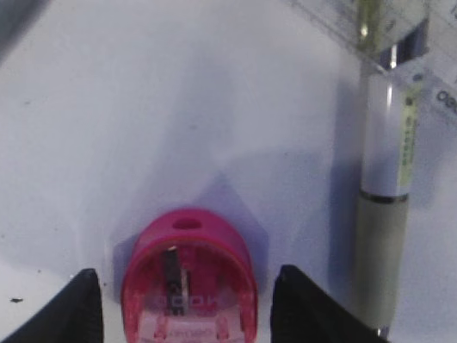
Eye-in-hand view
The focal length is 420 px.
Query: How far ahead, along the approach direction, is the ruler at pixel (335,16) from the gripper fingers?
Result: 0.9 cm.
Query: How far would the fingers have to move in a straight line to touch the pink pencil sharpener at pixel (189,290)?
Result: 0.9 cm.
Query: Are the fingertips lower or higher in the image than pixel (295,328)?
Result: Higher.
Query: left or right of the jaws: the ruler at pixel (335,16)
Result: Right.
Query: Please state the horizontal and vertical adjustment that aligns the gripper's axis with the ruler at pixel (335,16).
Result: Right: 3.7 cm, up: 6.9 cm.
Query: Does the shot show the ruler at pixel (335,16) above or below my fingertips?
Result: Above.
